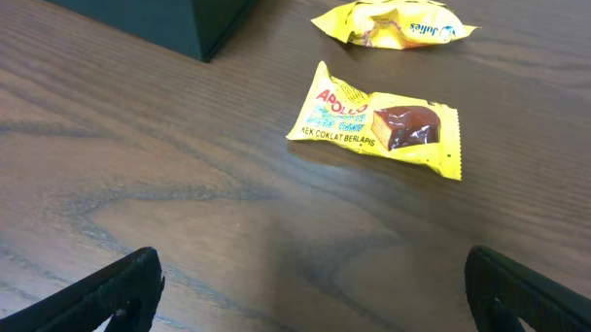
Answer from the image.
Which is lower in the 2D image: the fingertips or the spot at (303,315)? The spot at (303,315)
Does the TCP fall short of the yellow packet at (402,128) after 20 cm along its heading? No
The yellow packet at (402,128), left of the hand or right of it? Right
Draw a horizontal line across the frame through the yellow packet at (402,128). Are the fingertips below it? Yes
